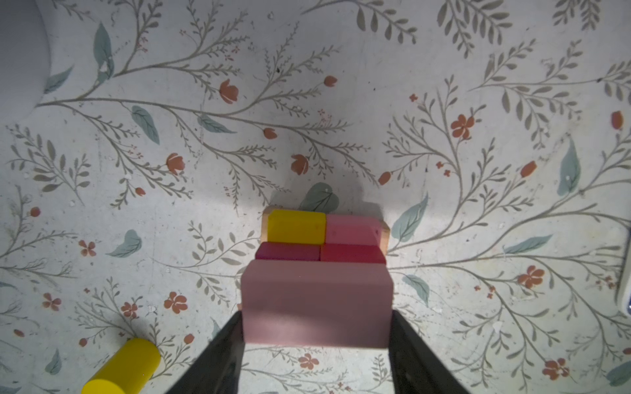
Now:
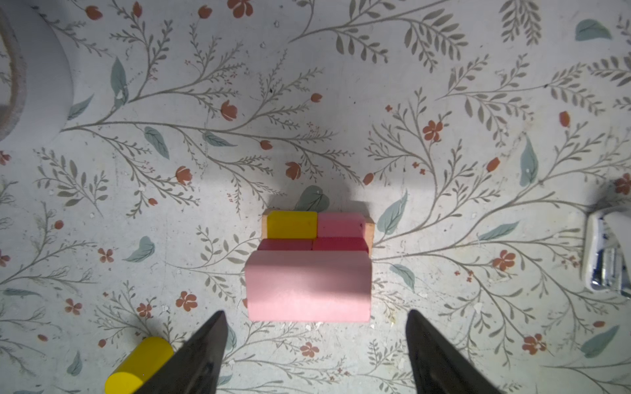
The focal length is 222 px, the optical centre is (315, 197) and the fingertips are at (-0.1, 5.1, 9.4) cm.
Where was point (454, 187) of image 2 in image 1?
[481, 192]
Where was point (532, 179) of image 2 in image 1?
[572, 188]
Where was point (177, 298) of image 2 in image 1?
[166, 298]
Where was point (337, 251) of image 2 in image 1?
[350, 263]
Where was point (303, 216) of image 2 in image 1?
[310, 218]
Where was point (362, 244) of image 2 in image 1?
[378, 254]
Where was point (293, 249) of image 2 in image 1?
[298, 256]
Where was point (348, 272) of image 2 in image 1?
[363, 290]
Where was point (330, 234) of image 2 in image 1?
[340, 241]
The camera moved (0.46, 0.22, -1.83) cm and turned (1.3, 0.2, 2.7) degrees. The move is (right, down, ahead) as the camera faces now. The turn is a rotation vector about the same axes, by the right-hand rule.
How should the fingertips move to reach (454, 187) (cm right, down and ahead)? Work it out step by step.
Same point in image 1: (481, 192)
Lens distortion: small
Corrected for the turn = (481, 192) rotated by (-1.3, -0.2, -2.7) degrees = (479, 189)
Shift in x = 479 - 454 = 25 px
Pixels from centre = 479 - 315 = 164 px
Depth = (focal length * move right - pixels from centre * move ahead) / shift = (222 * 0.46 - 164 * (-1.83)) / 25 = (102.12 - (-300.12)) / 25 = 402.24 / 25 = 16.1 cm
Right of the camera = (x - centre x) * depth / focal length = (454 - 315) * 16.1 / 222 = 10.1 cm
Down from the camera = (y - centre y) * depth / focal length = (187 - 197) * 16.1 / 222 = -0.7 cm
Offset = (right, down, depth) - fingertips = (10.1, -0.7, 16.1) - (-0.1, 5.1, 9.4) = (10.2, -5.8, 6.7) cm
Between the fingers? no
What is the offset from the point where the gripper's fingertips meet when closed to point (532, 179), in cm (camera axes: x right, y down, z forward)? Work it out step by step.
Same point in image 1: (572, 188)
Lens distortion: small
Corrected for the turn = (572, 188) rotated by (-1.3, -0.2, -2.7) degrees = (569, 181)
Shift in x = 569 - 532 = 37 px
Pixels from centre = 569 - 315 = 254 px
Depth = (focal length * move right - pixels from centre * move ahead) / shift = (222 * 0.46 - 254 * (-1.83)) / 37 = (102.12 - (-464.82)) / 37 = 566.94 / 37 = 15.3 cm
Right of the camera = (x - centre x) * depth / focal length = (532 - 315) * 15.3 / 222 = 15.0 cm
Down from the camera = (y - centre y) * depth / focal length = (179 - 197) * 15.3 / 222 = -1.2 cm
Offset = (right, down, depth) - fingertips = (15.0, -1.2, 15.3) - (-0.1, 5.1, 9.4) = (15.1, -6.3, 5.9) cm
Between the fingers? no
